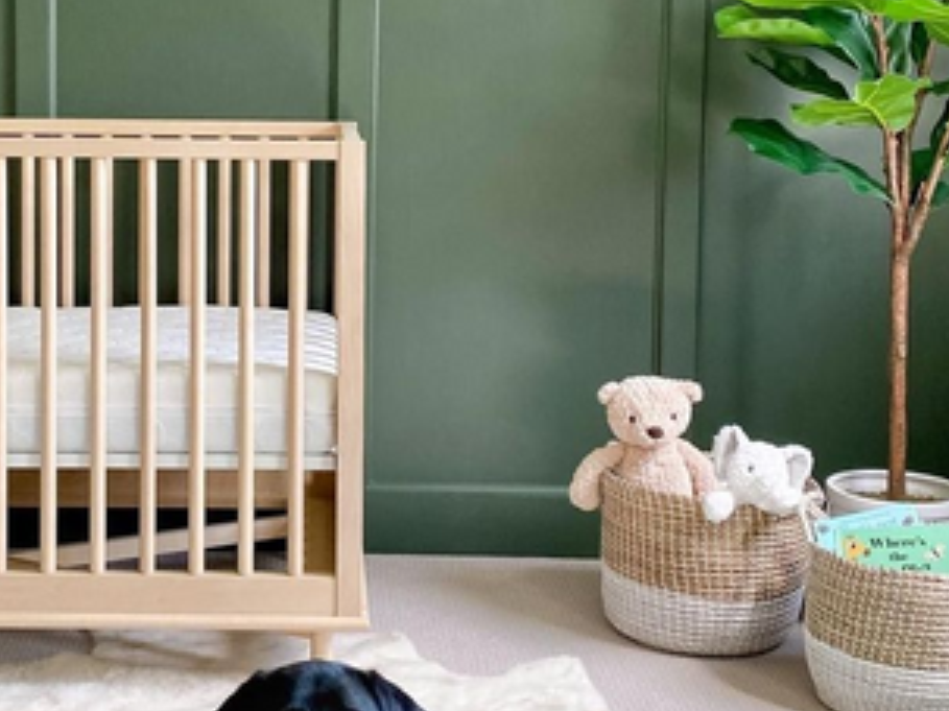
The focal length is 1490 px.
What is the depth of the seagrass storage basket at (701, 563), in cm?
243.9
